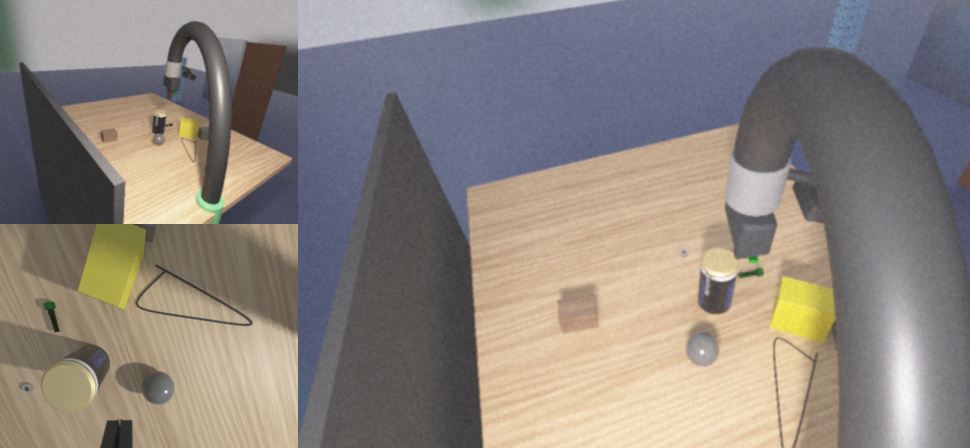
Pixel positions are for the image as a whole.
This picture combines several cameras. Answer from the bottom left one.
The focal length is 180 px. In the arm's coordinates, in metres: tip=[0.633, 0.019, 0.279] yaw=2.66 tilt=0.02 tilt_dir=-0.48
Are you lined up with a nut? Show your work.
Nut: pixel (26, 389)
Spot straight below the gripper: (131, 356)
Gap right in the picture ≈ -0.202 m
Gap up in the picture ≈ -0.060 m
Picture right, in the arm's axes = (cos(yaw), sin(yaw)) = (cos(2.66), sin(2.66)) = (-0.886, 0.463)
Picture up, in the arm's axes = (-sin(yaw), cos(yaw)) = (-0.463, -0.886)
Move = gap right × picture right + gap up × picture up = -0.202 × (-0.886, 0.463) + (-0.060) × (-0.463, -0.886) = (0.207, -0.040) m
New position = tip + move = (0.633, 0.019) + (0.207, -0.040) = (0.840, -0.021) m
Distance to move = √(0.207² + (-0.040)²) = 0.211 m
Lined up (within 0.02 m)? 0.211 ≥ 0.02, so no
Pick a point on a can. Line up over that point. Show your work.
Can: pixel (75, 378)
Spot straight below the gripper: (131, 356)
Gap right in the picture ≈ -0.061 m
Gap up in the picture ≈ 0.003 m
Picture right, in the arm's axes = (cos(yaw), sin(yaw)) = (cos(2.66), sin(2.66)) = (-0.886, 0.463)
Picture up, in the arm's axes = (-sin(yaw), cos(yaw)) = (-0.463, -0.886)
Move = gap right × picture right + gap up × picture up = -0.061 × (-0.886, 0.463) + 0.003 × (-0.463, -0.886) = (0.053, -0.031) m
New position = tip + move = (0.633, 0.019) + (0.053, -0.031) = (0.686, -0.012) m
Distance to move = √(0.053² + (-0.031)²) = 0.061 m
Already lined up (within 0.02 m)? 0.061 ≥ 0.02, so no
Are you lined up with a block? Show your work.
Block: pixel (113, 263)
Spot straight below the gripper: (131, 356)
Gap right in the picture ≈ -0.016 m
Gap up in the picture ≈ 0.134 m
Picture right, in the arm's axes = (cos(yaw), sin(yaw)) = (cos(2.66), sin(2.66)) = (-0.886, 0.463)
Picture up, in the arm's axes = (-sin(yaw), cos(yaw)) = (-0.463, -0.886)
Move = gap right × picture right + gap up × picture up = -0.016 × (-0.886, 0.463) + 0.134 × (-0.463, -0.886) = (-0.048, -0.126) m
New position = tip + move = (0.633, 0.019) + (-0.048, -0.126) = (0.585, -0.107) m
Distance to move = √((-0.048)² + (-0.126)²) = 0.135 m
Lined up (within 0.02 m)? 0.135 ≥ 0.02, so no
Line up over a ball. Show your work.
Ball: pixel (157, 387)
Spot straight below the gripper: (131, 356)
Gap right in the picture ≈ 0.041 m
Gap up in the picture ≈ -0.037 m
Picture right, in the arm's axes = (cos(yaw), sin(yaw)) = (cos(2.66), sin(2.66)) = (-0.886, 0.463)
Picture up, in the arm's axes = (-sin(yaw), cos(yaw)) = (-0.463, -0.886)
Move = gap right × picture right + gap up × picture up = 0.041 × (-0.886, 0.463) + (-0.037) × (-0.463, -0.886) = (-0.019, 0.052) m
New position = tip + move = (0.633, 0.019) + (-0.019, 0.052) = (0.614, 0.071) m
Distance to move = √((-0.019)² + 0.052²) = 0.055 m
Already lined up (within 0.02 m)? 0.055 ≥ 0.02, so no
